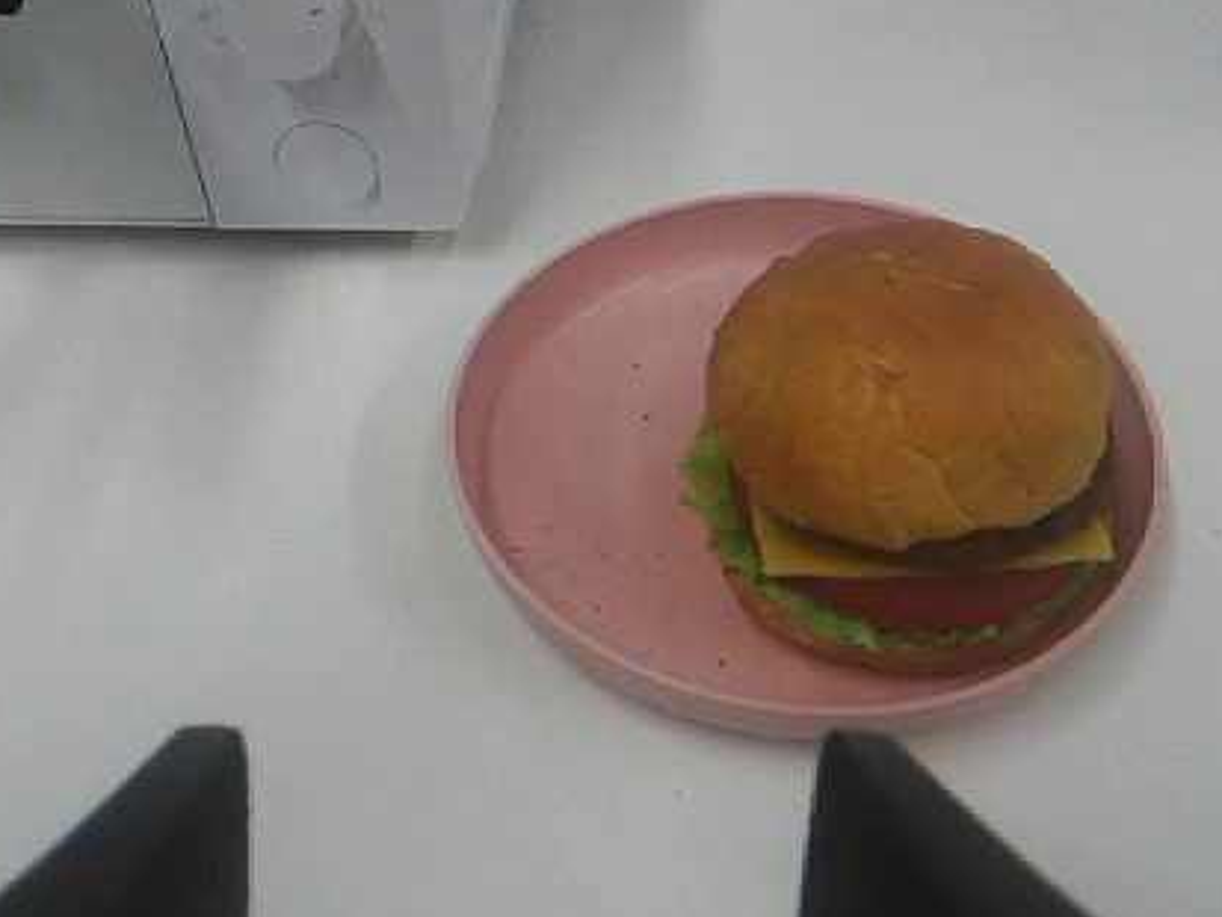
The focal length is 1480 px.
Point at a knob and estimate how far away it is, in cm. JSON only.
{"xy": [288, 4], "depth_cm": 43.3}
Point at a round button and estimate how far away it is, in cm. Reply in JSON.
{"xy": [329, 167], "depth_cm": 49.7}
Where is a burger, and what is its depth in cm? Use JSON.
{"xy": [895, 468], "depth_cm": 35.9}
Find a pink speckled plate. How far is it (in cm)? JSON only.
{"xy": [578, 380], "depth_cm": 47.5}
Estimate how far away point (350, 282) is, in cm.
52.5
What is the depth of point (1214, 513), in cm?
42.4
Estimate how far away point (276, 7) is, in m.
0.434
